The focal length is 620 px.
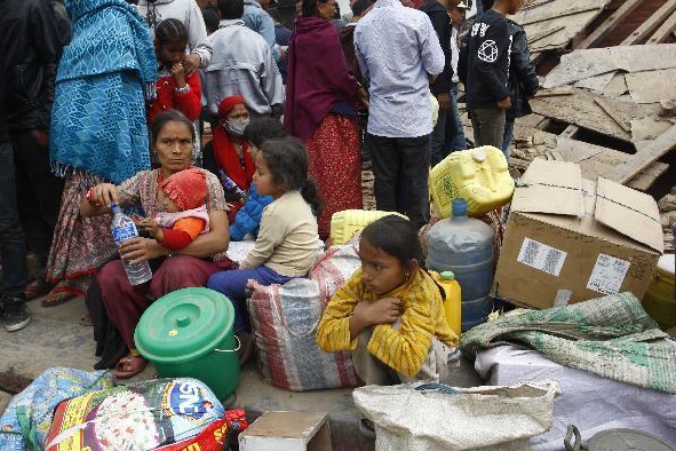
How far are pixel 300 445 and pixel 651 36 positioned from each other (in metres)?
8.22

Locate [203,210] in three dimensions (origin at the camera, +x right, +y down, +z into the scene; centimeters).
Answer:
(-69, -8, 313)

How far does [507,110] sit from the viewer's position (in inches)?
205

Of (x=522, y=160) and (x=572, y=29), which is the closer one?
(x=522, y=160)

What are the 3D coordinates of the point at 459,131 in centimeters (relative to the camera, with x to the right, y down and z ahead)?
(112, -88, 579)

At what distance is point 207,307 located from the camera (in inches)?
108

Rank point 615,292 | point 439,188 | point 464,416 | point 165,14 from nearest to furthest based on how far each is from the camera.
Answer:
point 464,416 → point 615,292 → point 439,188 → point 165,14

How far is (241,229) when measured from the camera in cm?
368

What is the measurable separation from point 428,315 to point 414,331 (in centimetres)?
9

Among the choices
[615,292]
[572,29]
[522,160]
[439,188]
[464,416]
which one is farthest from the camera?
[572,29]

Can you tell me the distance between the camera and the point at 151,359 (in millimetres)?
2617

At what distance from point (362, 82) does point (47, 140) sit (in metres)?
2.38

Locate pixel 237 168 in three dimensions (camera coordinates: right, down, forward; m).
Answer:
(-0.73, -0.41, 4.46)

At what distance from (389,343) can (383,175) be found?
7.73 feet

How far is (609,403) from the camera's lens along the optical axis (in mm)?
2507

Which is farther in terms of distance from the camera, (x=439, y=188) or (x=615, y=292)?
(x=439, y=188)

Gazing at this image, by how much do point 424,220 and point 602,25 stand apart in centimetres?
579

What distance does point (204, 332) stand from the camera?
8.65ft

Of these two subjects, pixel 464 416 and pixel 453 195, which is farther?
pixel 453 195

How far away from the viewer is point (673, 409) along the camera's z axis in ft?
8.00

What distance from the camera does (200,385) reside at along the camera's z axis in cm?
256

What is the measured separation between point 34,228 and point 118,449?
90.9 inches

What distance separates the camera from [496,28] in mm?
4742
